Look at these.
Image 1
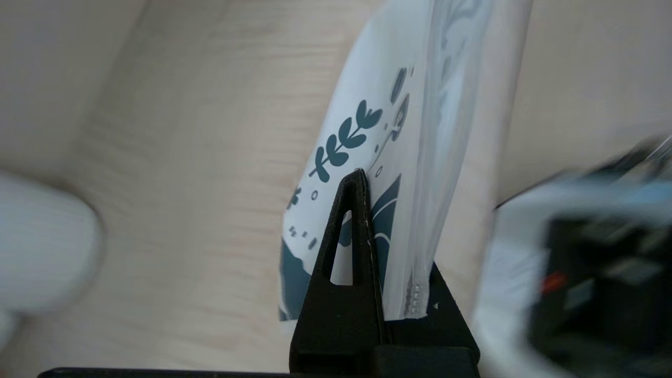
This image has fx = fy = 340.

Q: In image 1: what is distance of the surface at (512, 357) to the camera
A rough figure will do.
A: Around 62 centimeters.
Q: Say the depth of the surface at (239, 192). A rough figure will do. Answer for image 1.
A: About 25 centimeters from the camera.
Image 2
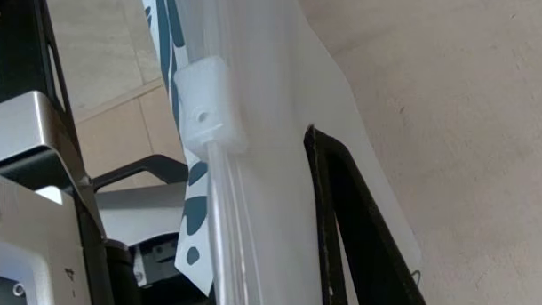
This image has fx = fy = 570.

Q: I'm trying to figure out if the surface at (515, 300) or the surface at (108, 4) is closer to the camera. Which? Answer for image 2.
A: The surface at (515, 300), I think.
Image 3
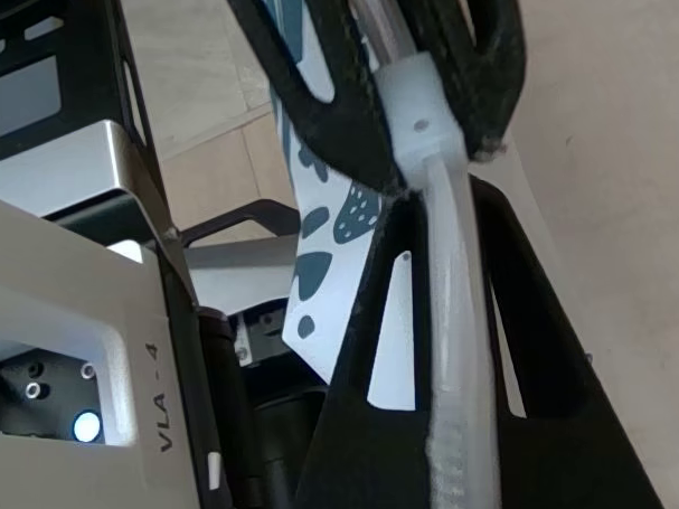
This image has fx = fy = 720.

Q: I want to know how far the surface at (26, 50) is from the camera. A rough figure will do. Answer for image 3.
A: It's roughly 52 centimeters from the lens.
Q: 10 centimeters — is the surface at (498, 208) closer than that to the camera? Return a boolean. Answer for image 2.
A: false
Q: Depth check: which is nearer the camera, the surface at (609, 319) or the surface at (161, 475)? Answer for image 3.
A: The closer one is the surface at (609, 319).
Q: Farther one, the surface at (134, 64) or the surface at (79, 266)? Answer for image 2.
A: That's the surface at (134, 64).
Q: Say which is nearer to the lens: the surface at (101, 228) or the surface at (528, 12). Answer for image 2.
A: The surface at (528, 12) is nearer.
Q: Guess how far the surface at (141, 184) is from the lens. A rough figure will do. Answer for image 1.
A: Its depth is about 28 centimeters.
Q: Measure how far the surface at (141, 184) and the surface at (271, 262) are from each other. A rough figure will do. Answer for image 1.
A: Looks like 14 centimeters.
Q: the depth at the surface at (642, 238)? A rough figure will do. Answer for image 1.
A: 67 centimeters.
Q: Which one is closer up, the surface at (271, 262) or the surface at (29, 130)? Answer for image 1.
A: The surface at (271, 262) is closest.
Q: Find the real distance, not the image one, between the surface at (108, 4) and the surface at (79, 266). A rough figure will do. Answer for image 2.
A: Roughly 104 centimeters in a straight line.
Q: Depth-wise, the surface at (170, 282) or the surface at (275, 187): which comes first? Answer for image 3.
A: The surface at (170, 282) is closer to the camera.
